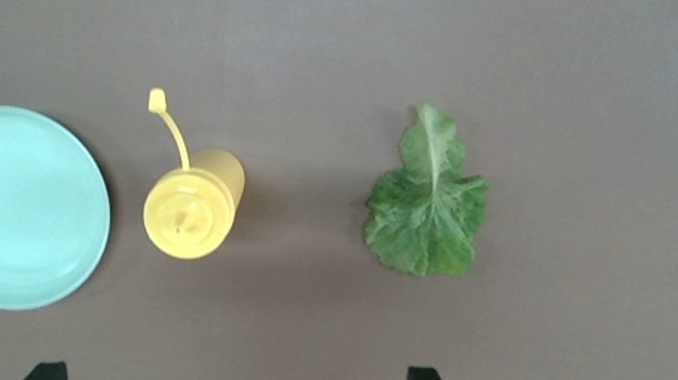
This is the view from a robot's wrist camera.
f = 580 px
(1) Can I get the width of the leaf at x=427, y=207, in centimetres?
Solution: 10.8
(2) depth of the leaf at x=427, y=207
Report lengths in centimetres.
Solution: 55.6
